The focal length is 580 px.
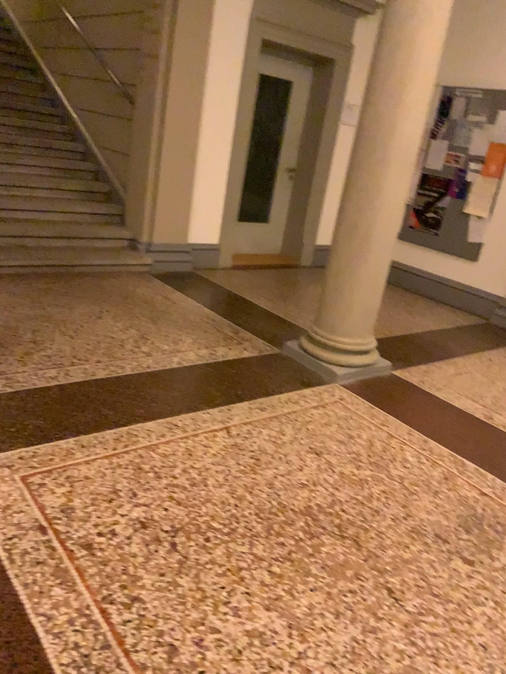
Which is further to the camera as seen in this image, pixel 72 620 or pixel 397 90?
pixel 397 90

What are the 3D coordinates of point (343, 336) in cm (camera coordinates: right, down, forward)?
(58, 0, 369)

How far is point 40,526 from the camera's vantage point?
1962mm

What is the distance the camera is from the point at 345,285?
357cm

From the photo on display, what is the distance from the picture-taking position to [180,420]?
9.21 ft

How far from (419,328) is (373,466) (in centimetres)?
249

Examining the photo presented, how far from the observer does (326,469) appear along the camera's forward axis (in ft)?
8.58

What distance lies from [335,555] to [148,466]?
0.83 meters

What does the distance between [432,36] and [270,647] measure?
119 inches

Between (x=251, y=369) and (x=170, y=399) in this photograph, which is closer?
(x=170, y=399)

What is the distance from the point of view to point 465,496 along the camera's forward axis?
260 centimetres

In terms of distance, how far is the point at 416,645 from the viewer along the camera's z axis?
177 centimetres

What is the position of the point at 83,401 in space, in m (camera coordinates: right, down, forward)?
(-0.83, 0.32, 2.82)

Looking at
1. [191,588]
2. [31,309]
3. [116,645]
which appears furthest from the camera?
[31,309]

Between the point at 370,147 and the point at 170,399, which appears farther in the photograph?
the point at 370,147

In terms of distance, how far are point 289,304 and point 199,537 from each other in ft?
10.2

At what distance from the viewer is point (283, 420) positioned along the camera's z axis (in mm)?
2986

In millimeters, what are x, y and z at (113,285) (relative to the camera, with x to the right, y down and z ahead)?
(-1141, -421, 4712)

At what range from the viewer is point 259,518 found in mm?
2207

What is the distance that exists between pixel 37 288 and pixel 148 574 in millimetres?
3059

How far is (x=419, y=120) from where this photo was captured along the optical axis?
128 inches

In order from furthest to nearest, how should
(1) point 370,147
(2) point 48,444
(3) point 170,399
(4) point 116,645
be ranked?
(1) point 370,147 → (3) point 170,399 → (2) point 48,444 → (4) point 116,645

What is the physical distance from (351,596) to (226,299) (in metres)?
3.22
